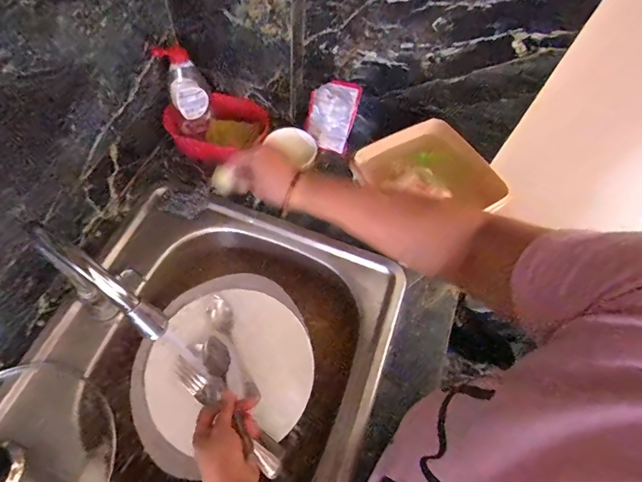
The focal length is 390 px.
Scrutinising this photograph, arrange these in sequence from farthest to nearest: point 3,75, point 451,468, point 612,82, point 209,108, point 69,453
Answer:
point 209,108 → point 612,82 → point 69,453 → point 3,75 → point 451,468

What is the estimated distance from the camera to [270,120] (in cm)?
74.9

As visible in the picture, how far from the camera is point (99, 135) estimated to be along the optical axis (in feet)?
1.929

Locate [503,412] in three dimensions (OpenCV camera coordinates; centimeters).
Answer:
(11.8, 11.1, 25.9)

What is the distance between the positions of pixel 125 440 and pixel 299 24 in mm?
666

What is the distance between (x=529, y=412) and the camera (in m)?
0.243

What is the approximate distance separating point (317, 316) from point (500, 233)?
1.036 ft

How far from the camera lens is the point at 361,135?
30.22 inches

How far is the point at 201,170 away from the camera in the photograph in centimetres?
73.7

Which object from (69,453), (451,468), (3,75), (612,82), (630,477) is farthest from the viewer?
(612,82)

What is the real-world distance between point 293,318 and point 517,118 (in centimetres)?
49.8

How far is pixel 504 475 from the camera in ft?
0.782

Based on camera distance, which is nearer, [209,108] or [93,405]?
[93,405]

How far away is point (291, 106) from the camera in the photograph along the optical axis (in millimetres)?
712

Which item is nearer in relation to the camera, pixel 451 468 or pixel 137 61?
pixel 451 468

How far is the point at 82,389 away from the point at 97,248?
9.04 inches

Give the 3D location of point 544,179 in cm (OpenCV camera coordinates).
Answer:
(46.0, -12.7, 82.9)

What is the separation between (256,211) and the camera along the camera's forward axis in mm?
665

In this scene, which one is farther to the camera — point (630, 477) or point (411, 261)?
point (411, 261)

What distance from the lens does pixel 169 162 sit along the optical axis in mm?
707

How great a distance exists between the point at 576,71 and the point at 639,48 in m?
0.092

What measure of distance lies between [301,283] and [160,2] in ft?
1.651

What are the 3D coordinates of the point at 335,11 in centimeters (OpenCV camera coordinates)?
(2.1, -34.8, 59.4)
